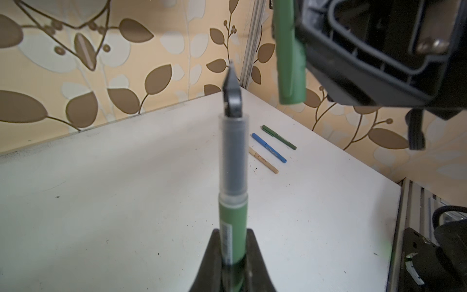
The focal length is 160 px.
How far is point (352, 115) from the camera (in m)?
0.585
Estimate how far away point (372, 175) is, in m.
0.510
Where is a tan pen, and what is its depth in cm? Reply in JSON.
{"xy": [265, 162], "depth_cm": 46.4}
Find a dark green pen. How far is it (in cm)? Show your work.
Pixel: (266, 129)
Edges: (262, 126), (296, 148)
Apparent size = sqrt((296 - 262)^2 + (148 - 126)^2) = 40 px
Real size ≈ 13.3 cm
Distance = focal length * real size / apparent size = 160 * 13.3 / 40 = 53.2 cm
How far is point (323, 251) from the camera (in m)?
0.327
